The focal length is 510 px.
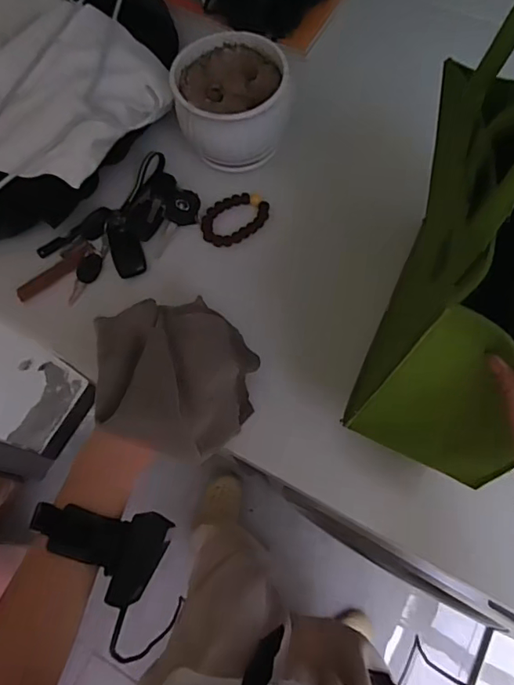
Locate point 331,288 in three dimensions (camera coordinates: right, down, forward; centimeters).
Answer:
(8.2, -6.0, 56.6)

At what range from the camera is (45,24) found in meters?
0.656

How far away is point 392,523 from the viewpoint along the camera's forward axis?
522mm

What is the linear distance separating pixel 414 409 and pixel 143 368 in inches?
8.98

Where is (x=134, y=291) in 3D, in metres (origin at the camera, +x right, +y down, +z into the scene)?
(-0.145, -0.061, 0.611)

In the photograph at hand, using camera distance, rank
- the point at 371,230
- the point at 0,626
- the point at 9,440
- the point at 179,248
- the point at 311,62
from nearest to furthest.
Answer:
the point at 0,626, the point at 371,230, the point at 179,248, the point at 311,62, the point at 9,440

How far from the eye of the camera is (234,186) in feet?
2.068

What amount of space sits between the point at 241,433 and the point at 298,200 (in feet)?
0.857

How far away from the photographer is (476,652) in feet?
3.963

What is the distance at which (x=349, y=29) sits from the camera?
27.75 inches

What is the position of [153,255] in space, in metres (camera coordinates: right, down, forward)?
(-0.124, -0.104, 0.616)

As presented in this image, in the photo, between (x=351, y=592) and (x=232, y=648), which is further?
(x=351, y=592)

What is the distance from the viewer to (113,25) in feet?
2.113

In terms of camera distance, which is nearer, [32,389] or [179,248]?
[179,248]

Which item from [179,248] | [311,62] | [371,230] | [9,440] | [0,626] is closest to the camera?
[0,626]

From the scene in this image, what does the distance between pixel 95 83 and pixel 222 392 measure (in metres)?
0.403

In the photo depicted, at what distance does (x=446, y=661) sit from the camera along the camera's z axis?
124.4cm

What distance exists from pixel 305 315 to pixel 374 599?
985 millimetres

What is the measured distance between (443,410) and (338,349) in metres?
0.173

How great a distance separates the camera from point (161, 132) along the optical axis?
25.54 inches

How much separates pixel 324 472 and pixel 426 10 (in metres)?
0.618

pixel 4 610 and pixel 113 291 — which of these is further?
pixel 113 291

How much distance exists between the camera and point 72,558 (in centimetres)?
40.0
